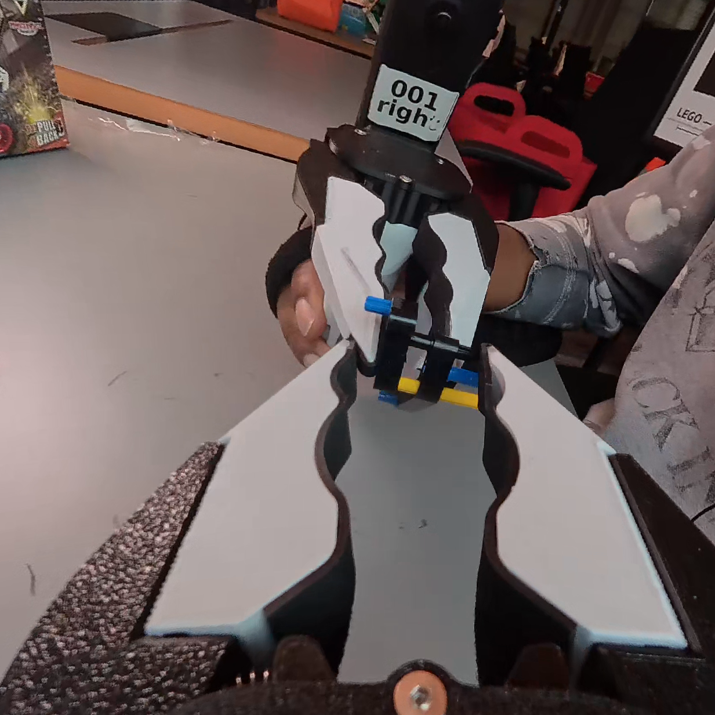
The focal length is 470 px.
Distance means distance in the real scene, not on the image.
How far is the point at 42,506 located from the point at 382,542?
15.6 centimetres

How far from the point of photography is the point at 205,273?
41.2cm

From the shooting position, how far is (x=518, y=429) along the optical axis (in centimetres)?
9.4

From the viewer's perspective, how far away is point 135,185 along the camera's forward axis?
0.516 m

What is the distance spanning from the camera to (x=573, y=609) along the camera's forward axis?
0.058 m

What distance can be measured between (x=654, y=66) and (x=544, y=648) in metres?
1.361

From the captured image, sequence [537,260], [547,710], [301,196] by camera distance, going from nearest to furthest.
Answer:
[547,710]
[301,196]
[537,260]

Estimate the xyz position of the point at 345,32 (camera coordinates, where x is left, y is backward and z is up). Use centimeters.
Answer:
(3.0, -271.3, 172.9)

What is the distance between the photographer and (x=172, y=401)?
0.291 metres

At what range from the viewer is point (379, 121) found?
9.94 inches

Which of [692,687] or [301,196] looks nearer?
[692,687]

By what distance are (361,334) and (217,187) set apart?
0.471 m

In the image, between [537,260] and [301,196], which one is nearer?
[301,196]

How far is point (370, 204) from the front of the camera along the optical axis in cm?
20.5

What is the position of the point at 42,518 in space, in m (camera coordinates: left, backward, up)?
(0.136, -0.220, -0.072)

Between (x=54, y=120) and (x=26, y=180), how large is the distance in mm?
89

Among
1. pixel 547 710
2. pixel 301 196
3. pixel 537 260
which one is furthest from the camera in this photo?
pixel 537 260

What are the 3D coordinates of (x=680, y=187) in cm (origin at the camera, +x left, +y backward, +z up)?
(-23.9, -32.5, 12.4)

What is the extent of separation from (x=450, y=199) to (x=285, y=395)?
0.519 ft

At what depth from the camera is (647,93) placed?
3.311 ft

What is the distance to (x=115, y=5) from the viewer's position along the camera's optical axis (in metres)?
1.136

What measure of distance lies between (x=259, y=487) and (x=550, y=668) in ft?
0.180
